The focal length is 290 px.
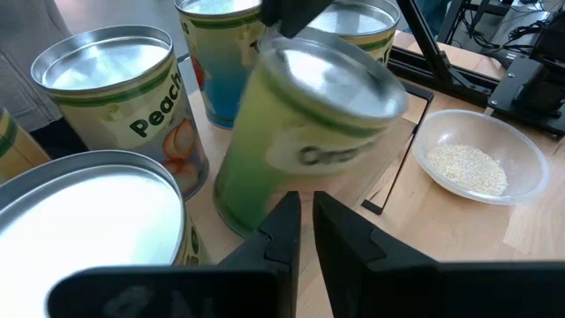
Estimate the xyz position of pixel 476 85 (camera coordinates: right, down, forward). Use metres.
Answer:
(0.337, -0.127, 0.492)

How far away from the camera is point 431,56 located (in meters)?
0.500

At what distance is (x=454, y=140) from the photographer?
41.4 cm

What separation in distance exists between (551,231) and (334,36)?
0.376 meters

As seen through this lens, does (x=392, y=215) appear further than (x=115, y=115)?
Yes

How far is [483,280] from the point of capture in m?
0.034

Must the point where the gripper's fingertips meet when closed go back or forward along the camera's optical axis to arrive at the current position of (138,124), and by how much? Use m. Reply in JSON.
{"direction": "forward", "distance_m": 0.033}

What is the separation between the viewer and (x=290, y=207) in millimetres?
89

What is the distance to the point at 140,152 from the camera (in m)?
0.155

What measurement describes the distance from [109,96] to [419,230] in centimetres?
33.9

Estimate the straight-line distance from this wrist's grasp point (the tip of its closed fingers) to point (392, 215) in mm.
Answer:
278

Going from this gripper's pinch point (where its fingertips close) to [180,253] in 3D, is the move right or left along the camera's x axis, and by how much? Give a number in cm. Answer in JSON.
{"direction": "left", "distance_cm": 3.6}

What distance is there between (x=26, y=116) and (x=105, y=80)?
60.9cm

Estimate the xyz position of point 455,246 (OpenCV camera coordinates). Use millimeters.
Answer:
(197, 100, 324)

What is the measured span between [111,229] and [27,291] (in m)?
0.022

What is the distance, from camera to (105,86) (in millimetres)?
123

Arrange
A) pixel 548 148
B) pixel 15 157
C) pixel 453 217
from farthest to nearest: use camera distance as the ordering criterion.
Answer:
pixel 548 148 > pixel 453 217 > pixel 15 157

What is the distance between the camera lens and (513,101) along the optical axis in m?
0.463

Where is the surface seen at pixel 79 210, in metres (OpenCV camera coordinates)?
(-0.060, 0.016, 0.085)

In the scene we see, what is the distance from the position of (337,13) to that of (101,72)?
13.3 centimetres

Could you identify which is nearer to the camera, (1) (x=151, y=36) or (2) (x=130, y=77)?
(2) (x=130, y=77)

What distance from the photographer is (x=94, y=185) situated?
0.091m

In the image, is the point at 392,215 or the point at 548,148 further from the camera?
the point at 548,148

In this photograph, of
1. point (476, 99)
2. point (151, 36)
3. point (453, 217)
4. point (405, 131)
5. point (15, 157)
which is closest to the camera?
point (15, 157)

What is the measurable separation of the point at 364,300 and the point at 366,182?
15.3cm

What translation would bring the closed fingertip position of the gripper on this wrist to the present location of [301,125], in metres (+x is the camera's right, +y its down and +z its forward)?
(-0.003, -0.031, 0.002)

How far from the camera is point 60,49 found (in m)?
0.150
